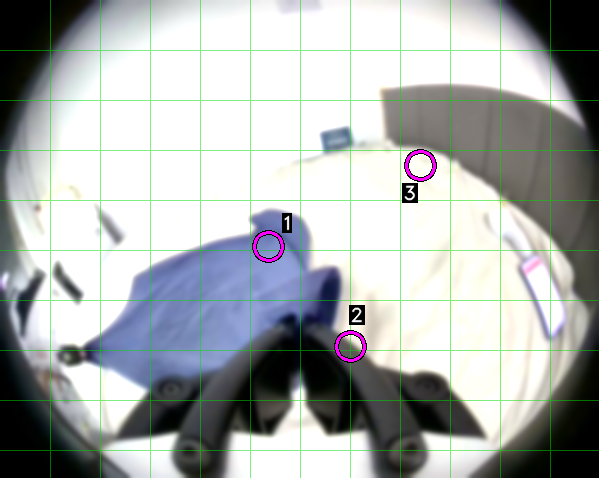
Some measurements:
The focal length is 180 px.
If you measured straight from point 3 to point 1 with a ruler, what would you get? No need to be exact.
approx 0.52 metres
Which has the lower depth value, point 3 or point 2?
Point 2 is nearer the lens.
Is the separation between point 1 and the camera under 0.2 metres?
No
